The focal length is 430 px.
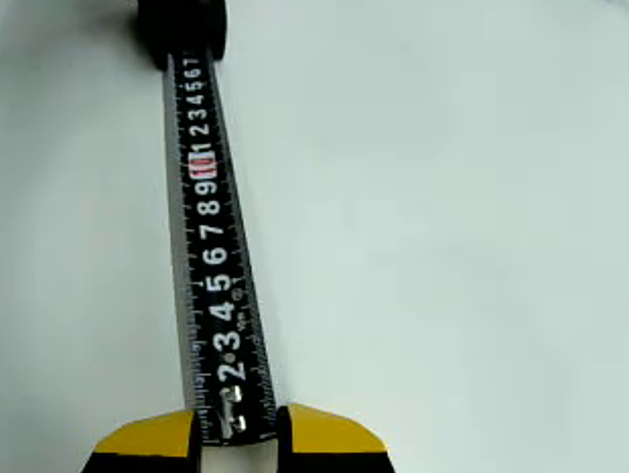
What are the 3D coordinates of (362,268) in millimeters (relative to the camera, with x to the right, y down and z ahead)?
(18, 12, 159)

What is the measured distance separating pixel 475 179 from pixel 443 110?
4.3 cm

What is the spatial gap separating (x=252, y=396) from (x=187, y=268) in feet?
0.165

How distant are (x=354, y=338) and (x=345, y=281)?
0.070 feet

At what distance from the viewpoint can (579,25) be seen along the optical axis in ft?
0.880

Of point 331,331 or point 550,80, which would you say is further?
point 550,80

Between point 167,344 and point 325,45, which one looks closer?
point 167,344

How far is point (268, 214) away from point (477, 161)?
0.330ft

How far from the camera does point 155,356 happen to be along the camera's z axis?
135 mm

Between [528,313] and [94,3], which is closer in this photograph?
[528,313]

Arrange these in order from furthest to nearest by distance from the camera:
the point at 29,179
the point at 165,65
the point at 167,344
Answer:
1. the point at 165,65
2. the point at 29,179
3. the point at 167,344

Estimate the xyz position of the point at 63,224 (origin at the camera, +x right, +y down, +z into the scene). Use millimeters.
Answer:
(-103, -4, 157)

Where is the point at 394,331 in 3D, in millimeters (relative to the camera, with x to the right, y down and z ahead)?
(29, 34, 148)

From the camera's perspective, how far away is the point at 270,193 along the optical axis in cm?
17.2

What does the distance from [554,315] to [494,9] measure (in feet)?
0.733

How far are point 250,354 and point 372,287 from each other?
52mm

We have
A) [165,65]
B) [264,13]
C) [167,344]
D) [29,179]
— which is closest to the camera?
[167,344]

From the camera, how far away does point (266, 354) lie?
0.427 ft

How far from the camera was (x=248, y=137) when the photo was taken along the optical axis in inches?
7.36

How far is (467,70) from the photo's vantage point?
0.732ft

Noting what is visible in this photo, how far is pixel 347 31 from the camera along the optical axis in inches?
9.21

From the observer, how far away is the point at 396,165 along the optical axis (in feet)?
0.604

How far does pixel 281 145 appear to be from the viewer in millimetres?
185
